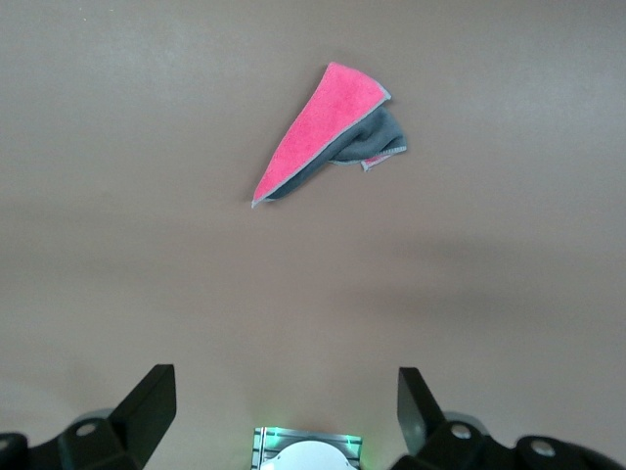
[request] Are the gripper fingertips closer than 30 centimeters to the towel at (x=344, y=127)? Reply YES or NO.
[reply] NO
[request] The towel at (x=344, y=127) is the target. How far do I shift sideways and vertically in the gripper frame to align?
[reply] right 5.4 centimeters, then up 16.5 centimeters
